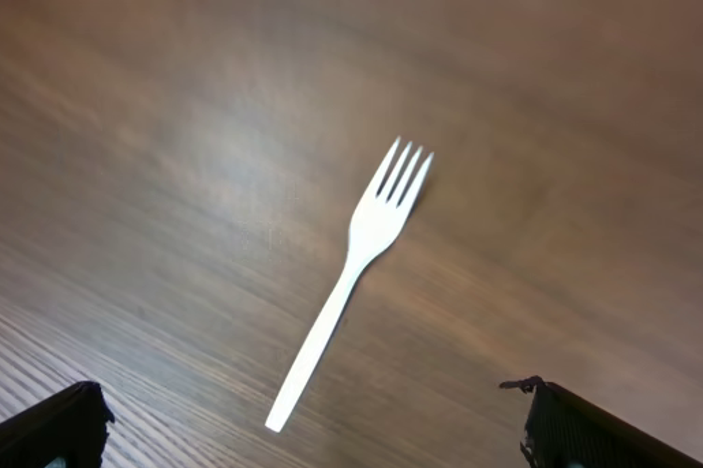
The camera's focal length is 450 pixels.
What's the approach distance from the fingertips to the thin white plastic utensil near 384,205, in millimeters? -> 159 mm
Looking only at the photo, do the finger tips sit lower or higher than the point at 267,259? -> Lower
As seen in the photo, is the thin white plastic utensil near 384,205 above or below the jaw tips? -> Above
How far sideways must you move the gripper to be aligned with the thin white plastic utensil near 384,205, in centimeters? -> Right 3.6 cm
